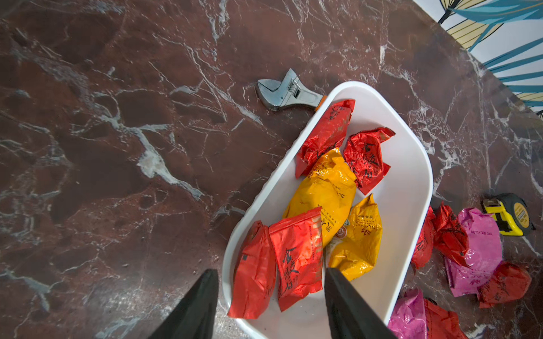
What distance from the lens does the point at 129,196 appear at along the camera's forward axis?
174 mm

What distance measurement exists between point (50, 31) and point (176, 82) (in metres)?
0.11

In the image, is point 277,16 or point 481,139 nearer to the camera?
point 277,16

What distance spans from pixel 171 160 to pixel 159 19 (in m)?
0.14

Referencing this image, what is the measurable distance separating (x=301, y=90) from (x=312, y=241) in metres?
0.17

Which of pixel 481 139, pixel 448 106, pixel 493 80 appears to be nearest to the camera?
pixel 448 106

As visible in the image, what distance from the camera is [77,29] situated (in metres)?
0.18

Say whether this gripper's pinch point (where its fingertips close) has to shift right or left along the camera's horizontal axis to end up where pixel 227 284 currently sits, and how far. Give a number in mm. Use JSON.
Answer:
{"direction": "left", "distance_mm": 30}

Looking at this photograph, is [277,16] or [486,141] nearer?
[277,16]

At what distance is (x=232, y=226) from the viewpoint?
20.1 cm

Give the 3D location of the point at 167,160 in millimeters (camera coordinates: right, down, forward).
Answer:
(-103, -8, 189)

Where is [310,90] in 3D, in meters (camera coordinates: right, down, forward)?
(0.052, -0.095, 0.248)

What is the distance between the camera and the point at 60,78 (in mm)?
168

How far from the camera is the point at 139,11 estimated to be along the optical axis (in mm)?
198

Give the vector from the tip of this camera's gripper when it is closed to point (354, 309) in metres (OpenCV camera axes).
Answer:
(0.029, -0.004, -0.028)

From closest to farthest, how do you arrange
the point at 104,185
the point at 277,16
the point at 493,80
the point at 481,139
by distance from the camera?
1. the point at 104,185
2. the point at 277,16
3. the point at 481,139
4. the point at 493,80

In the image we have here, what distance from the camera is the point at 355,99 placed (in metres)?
0.22

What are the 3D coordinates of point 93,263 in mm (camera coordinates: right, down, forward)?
(-149, 74, 159)

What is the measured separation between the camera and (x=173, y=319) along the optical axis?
0.06 meters

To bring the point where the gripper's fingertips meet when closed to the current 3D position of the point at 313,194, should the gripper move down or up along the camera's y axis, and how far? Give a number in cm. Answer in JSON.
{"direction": "up", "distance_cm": 2.5}

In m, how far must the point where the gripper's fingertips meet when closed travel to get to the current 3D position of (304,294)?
0.14

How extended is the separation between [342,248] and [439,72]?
40.5cm

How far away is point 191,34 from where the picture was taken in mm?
214

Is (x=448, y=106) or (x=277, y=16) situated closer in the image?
(x=277, y=16)

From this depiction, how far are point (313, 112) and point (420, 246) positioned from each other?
21.7 centimetres

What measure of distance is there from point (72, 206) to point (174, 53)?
165 mm

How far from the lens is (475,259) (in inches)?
10.99
